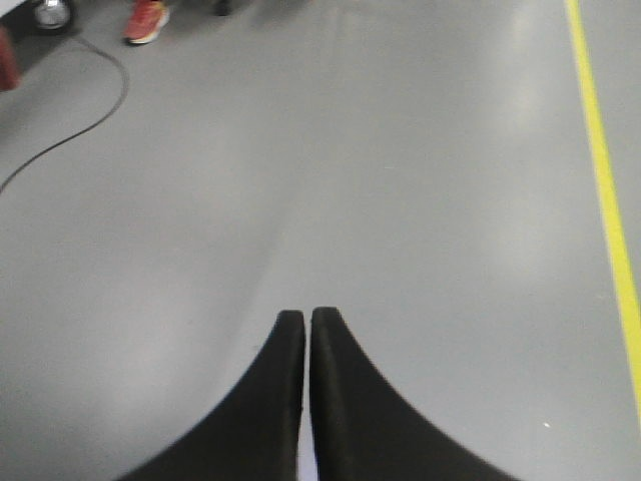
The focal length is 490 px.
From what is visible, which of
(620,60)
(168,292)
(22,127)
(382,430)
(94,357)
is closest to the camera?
(382,430)

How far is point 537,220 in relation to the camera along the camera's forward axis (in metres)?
1.554

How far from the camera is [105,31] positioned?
2048 mm

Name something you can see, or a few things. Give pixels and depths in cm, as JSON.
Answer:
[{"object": "smooth grey floor", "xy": [422, 201], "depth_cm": 156.5}]

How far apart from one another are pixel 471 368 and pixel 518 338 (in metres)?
0.114

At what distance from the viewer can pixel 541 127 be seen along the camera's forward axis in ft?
6.170

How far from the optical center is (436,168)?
1.675 meters

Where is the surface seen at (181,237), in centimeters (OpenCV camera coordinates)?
(-35.4, 5.5, 138.8)

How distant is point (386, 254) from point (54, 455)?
92.1cm

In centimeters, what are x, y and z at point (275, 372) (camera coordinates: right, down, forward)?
(-0.6, 2.8, 8.8)

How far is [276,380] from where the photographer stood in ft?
0.279

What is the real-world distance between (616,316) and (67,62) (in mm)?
1934

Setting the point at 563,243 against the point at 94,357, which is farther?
the point at 94,357

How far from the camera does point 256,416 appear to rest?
74 mm

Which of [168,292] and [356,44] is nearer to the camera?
[168,292]

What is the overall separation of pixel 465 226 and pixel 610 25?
5.807 ft

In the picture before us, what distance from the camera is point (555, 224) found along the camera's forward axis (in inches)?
61.09

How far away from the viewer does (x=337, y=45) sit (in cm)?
214.3
